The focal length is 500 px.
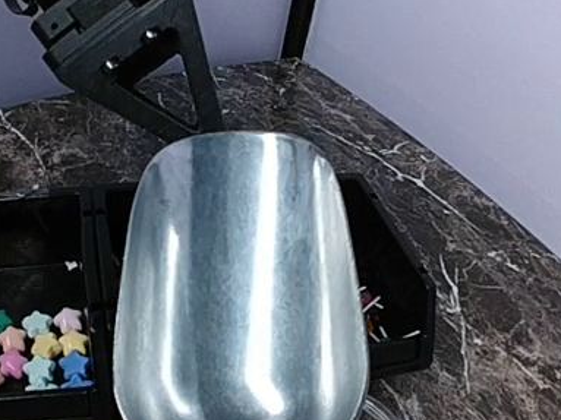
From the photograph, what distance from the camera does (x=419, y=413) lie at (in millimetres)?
368

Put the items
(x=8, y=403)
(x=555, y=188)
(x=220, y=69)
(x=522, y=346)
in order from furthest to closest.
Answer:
(x=220, y=69), (x=555, y=188), (x=522, y=346), (x=8, y=403)

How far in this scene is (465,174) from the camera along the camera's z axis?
2.311 ft

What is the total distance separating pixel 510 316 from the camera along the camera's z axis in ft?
1.560

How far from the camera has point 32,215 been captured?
0.363m

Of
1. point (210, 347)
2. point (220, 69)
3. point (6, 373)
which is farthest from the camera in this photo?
point (220, 69)

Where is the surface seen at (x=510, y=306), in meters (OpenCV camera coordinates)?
(0.245, 0.097, 0.487)

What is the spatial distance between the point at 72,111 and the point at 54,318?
34.1cm

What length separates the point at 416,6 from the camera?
692 mm

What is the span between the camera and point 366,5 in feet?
2.510

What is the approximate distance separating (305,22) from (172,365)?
2.854 ft

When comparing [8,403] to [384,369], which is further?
[384,369]

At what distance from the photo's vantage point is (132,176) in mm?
520

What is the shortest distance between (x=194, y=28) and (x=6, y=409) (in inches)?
9.56

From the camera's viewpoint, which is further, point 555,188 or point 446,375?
point 555,188

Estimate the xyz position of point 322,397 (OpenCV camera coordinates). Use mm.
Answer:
(9, 39, 99)

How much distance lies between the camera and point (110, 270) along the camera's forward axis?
31.3 centimetres

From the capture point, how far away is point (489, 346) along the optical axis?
43.9 cm

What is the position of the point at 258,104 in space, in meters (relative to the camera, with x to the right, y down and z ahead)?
(-0.030, -0.149, 0.700)

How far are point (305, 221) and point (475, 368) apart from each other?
364mm

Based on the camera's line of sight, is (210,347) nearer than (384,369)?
Yes

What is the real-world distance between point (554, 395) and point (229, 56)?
0.720 metres

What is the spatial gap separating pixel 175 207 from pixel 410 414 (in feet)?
1.041
